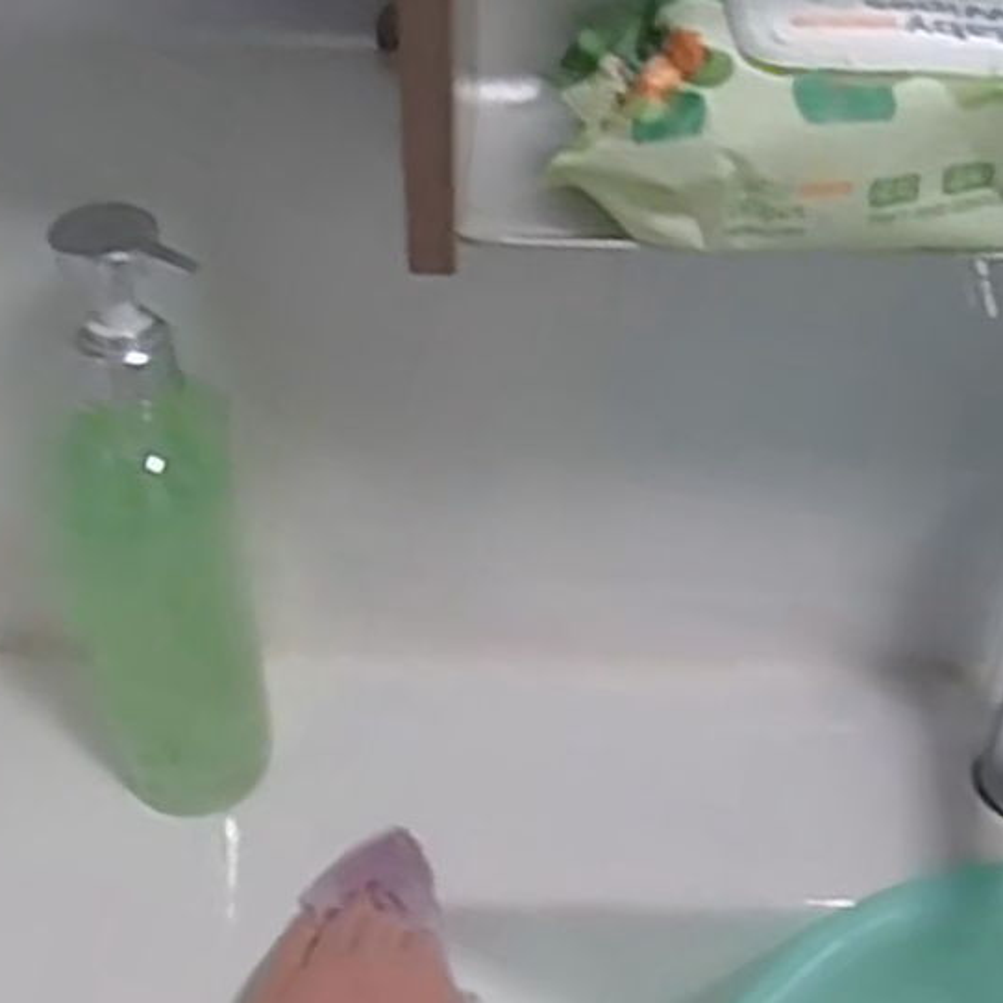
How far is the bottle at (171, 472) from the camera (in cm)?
56.3
